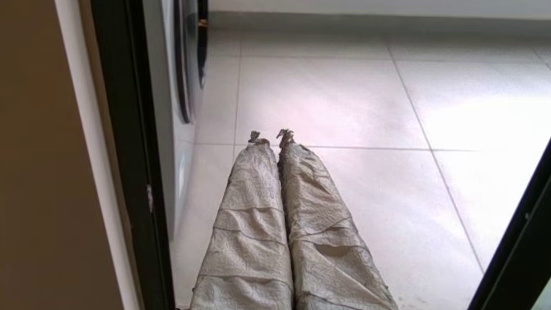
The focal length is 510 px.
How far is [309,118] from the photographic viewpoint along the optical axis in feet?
6.11

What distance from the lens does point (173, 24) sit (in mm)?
1005

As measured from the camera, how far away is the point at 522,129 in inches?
74.28

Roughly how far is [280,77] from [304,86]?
0.11 metres

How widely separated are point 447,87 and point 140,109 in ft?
5.43

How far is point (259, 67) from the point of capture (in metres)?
2.11

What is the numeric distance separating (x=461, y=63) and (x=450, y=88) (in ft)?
0.65

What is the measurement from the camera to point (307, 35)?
2304 mm

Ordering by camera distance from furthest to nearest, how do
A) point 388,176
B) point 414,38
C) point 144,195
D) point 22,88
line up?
point 414,38, point 388,176, point 144,195, point 22,88

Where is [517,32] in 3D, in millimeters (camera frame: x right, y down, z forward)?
(1071, -543, 2418)

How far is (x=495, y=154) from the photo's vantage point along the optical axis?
175.3 cm

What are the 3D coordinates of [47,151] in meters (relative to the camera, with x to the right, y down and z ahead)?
(-0.264, -0.004, 0.570)

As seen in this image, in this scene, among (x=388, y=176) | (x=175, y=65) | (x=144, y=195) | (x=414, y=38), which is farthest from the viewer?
(x=414, y=38)

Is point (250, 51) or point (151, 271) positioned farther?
point (250, 51)

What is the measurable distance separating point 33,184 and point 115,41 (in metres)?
0.20

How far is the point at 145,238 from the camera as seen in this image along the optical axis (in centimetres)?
80.7

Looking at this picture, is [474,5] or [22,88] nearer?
[22,88]

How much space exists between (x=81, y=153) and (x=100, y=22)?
0.15 m

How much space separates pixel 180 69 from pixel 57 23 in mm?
625

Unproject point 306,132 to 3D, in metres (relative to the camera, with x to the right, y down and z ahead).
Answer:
(0.100, -0.077, 1.787)

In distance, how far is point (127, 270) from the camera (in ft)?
2.61

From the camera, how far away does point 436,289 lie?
1.30m
